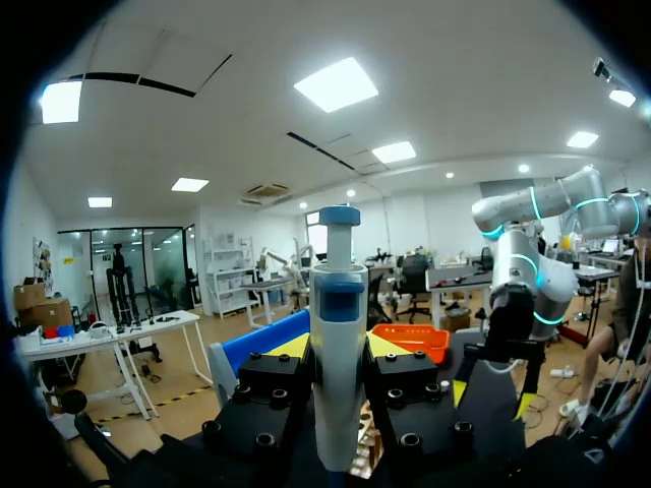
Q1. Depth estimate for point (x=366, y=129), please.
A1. About 238 cm

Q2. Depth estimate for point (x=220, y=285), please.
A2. About 420 cm

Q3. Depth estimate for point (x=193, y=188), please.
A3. About 318 cm

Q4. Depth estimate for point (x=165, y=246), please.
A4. About 440 cm

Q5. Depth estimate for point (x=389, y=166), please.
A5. About 370 cm

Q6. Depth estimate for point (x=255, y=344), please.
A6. About 36 cm

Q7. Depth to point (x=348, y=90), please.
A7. About 154 cm

